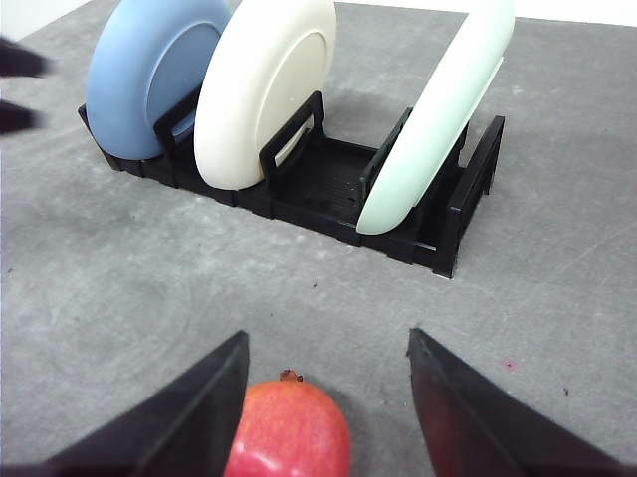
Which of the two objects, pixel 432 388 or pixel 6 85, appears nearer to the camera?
pixel 432 388

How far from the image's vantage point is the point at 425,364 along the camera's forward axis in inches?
4.10

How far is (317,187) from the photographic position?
17.66 inches

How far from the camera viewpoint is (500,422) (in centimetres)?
7.8

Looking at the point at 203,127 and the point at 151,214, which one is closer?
the point at 203,127

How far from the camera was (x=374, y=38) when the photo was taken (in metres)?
0.649

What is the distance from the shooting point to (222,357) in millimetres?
106

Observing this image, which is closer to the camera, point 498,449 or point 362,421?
point 498,449

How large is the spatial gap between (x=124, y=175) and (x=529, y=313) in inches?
17.03

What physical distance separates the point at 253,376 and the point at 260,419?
3.69 inches

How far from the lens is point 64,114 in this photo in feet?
2.003

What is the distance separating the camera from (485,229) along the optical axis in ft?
1.293

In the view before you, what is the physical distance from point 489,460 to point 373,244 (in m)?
0.312

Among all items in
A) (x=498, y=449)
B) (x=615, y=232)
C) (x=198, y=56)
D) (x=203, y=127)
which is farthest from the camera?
(x=198, y=56)

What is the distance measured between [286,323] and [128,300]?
0.142 metres

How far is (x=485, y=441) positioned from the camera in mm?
76

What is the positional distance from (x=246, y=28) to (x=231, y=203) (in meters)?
0.182

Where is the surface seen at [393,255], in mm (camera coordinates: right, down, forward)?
(56, 16, 380)

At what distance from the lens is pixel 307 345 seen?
34.1cm

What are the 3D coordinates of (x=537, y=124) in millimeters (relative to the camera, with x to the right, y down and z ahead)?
(222, -119, 477)

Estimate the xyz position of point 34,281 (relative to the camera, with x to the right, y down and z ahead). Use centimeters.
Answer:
(-26.9, 4.1, 41.5)

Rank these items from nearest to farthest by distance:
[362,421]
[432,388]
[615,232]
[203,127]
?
[432,388] < [362,421] < [203,127] < [615,232]

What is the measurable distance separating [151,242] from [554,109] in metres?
0.443
